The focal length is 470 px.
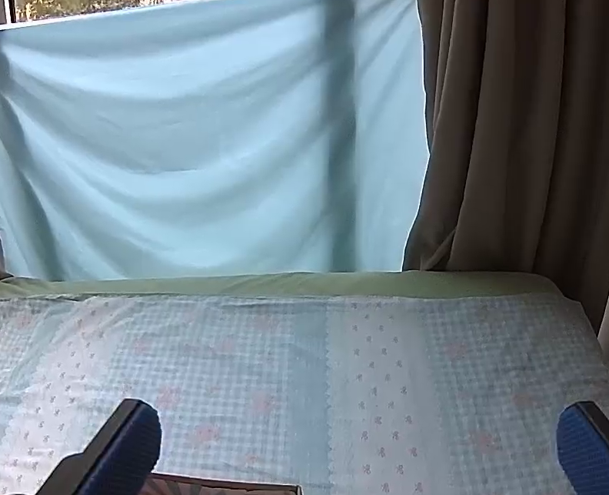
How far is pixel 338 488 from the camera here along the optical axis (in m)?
0.605

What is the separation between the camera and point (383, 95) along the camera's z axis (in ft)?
3.408

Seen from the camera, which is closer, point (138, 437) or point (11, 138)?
point (138, 437)

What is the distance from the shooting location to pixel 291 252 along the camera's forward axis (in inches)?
49.94

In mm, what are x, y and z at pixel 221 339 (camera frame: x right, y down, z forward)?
(-160, 174, 887)

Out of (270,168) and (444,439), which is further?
(270,168)

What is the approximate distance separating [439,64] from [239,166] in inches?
21.55

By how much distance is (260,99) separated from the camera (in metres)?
1.065

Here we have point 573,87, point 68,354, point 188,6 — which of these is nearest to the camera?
point 573,87

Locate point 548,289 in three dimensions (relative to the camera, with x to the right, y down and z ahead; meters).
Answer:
(0.530, 0.087, 0.930)

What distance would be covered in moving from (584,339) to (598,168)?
367 millimetres

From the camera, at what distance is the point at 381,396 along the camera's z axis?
0.740 metres

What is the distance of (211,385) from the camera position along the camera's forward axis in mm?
792

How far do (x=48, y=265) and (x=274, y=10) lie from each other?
102.2 centimetres

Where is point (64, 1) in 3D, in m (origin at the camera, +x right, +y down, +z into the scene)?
(-0.631, -0.633, 0.984)

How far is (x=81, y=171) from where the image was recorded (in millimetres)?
1181

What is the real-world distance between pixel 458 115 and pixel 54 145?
102.4 centimetres

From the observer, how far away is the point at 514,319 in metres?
0.845

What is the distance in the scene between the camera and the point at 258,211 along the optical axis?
1211 millimetres

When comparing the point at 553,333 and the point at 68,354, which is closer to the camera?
the point at 553,333

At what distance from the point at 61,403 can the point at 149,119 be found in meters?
0.689

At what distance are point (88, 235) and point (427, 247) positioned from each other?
945 millimetres

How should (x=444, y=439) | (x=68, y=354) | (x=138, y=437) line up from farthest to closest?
(x=68, y=354)
(x=444, y=439)
(x=138, y=437)
